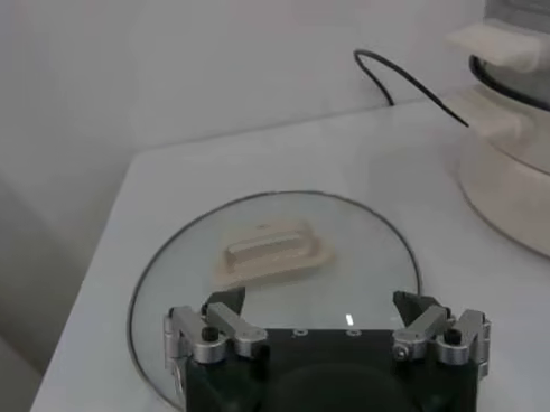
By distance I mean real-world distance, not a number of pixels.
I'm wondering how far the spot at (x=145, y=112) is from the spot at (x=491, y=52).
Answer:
50.1 centimetres
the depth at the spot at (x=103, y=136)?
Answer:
61.6 centimetres
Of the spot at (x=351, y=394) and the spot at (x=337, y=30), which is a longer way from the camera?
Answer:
the spot at (x=337, y=30)
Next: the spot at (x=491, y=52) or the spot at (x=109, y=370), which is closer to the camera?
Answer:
the spot at (x=491, y=52)
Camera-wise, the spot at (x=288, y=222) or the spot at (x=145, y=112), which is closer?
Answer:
the spot at (x=288, y=222)
